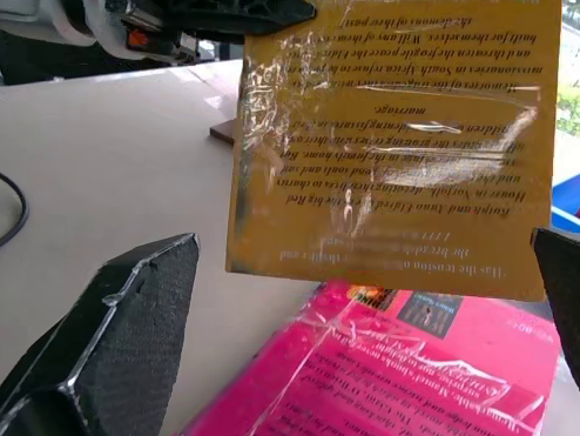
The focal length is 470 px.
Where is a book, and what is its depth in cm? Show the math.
Pixel: (393, 151)
Edge pixels: (242, 82), (554, 108)
Size in the image = √((554 − 242)² + (108 − 82)²) = 313 px
Physical size ≈ 13.7 cm
Distance from the camera = focal length × physical size / size in the image = 470 × 13.7 / 313 = 20.6 cm
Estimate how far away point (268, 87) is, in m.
0.216
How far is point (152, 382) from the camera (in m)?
0.076
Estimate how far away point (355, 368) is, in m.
0.237
